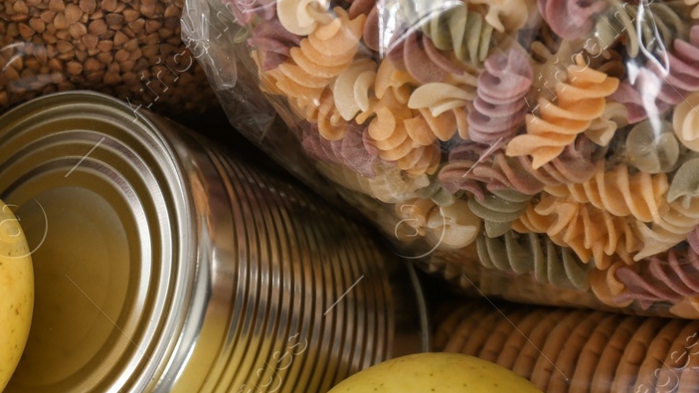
### I'd like to know the width of the green pasta spiral at <533, 260>.
1.0cm

### I'm wondering how far the pink pasta spiral at <681, 278> is from the green pasta spiral at <533, 260>.
3.2cm

